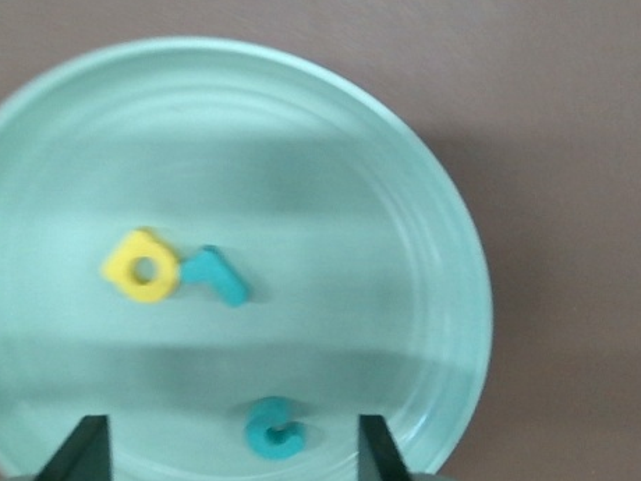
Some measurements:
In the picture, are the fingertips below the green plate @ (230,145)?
yes
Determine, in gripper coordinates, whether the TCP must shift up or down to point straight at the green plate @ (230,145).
up
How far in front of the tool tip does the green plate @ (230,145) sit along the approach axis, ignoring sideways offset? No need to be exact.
0.03 m
